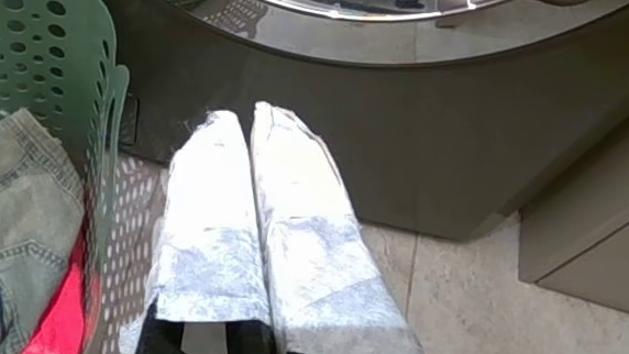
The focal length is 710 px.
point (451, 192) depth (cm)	82
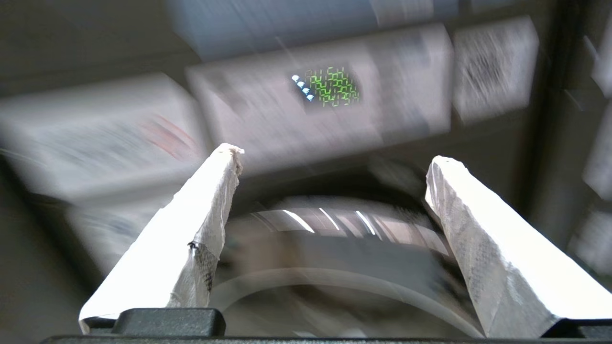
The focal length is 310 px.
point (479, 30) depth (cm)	36
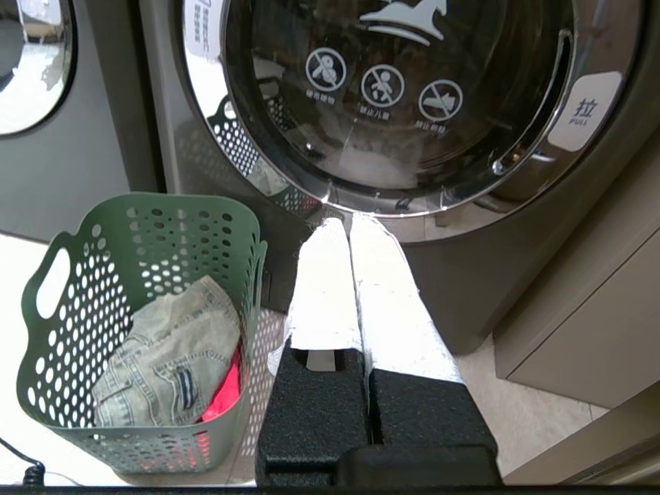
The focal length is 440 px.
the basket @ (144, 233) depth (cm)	76
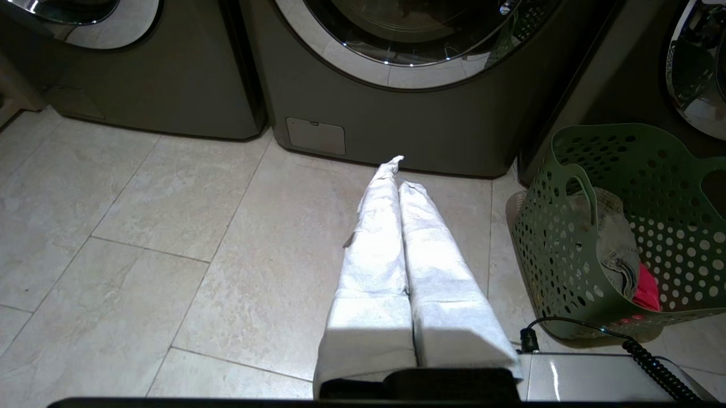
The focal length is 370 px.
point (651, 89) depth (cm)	68
